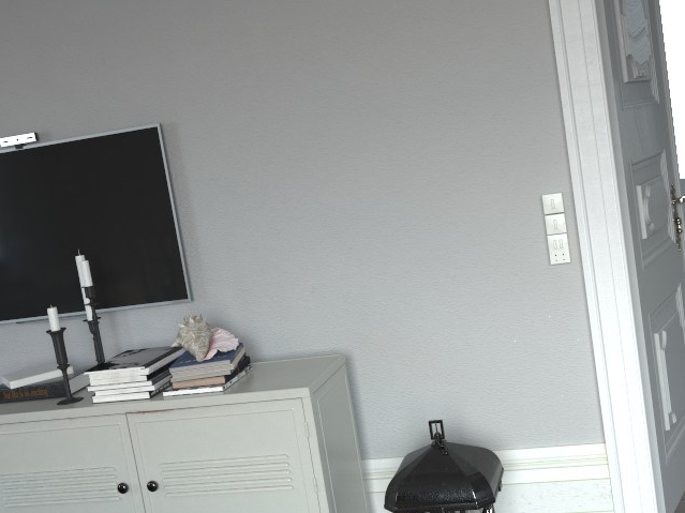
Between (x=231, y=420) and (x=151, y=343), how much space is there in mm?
729

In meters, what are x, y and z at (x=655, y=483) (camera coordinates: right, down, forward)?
(1.04, 0.75, 3.11)

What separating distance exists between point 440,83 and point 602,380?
1.05m

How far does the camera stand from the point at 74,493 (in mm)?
2910

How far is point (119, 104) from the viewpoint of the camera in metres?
3.25

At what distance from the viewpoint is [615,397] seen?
2.93 m

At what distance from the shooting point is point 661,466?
3116mm

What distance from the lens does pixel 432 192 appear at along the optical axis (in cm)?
301

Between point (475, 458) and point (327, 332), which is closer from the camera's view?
point (475, 458)

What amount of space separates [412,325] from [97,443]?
1.04m

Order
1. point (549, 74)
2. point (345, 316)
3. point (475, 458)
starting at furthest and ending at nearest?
point (345, 316), point (549, 74), point (475, 458)

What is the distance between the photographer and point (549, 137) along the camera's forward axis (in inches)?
114

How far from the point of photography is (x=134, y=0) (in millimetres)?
3179

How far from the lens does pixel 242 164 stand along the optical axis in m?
3.17

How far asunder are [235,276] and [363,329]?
1.56ft

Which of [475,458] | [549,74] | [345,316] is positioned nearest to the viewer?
[475,458]

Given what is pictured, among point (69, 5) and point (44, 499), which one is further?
point (69, 5)

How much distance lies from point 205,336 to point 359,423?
2.13 ft

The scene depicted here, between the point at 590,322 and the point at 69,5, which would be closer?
the point at 590,322

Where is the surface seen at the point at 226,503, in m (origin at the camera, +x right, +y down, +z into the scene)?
(-0.34, 0.72, 2.79)

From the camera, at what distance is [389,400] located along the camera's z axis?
10.4 ft

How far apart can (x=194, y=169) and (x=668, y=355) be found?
5.73 feet

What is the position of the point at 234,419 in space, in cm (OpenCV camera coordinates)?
(-31, 47, 274)
